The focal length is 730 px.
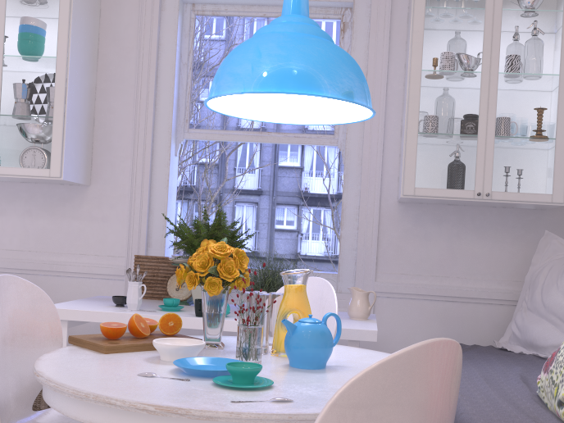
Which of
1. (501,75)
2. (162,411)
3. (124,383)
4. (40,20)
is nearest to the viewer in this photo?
(162,411)

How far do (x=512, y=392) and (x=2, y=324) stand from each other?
1.72 m

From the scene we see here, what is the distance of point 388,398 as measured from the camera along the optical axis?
1.06 m

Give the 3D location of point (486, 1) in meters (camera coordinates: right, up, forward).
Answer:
(1.04, 1.06, 3.70)

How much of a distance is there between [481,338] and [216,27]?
7.85 ft

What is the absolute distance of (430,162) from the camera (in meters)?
3.70

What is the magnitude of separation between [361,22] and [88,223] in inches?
77.4

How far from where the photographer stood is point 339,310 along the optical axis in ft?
13.5

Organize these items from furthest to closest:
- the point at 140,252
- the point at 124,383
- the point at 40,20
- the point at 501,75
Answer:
1. the point at 140,252
2. the point at 40,20
3. the point at 501,75
4. the point at 124,383

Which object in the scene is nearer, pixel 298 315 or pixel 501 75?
pixel 298 315

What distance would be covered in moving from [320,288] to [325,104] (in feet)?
2.35

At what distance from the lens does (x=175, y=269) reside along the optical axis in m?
3.91

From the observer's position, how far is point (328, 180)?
7.51 metres

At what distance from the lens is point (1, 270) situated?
435 centimetres

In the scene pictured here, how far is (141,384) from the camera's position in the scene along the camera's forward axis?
1.67 metres

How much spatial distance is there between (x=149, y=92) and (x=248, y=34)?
2.25 ft

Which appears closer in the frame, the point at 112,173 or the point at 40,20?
the point at 40,20

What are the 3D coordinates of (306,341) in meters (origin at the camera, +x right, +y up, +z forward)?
(0.07, -0.36, 1.98)

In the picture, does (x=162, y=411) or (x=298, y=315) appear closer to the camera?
(x=162, y=411)

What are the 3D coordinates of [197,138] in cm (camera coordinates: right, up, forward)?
(-50, 44, 439)

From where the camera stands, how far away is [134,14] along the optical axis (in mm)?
4333

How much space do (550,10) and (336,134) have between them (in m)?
1.33

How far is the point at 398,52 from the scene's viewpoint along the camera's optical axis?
414cm
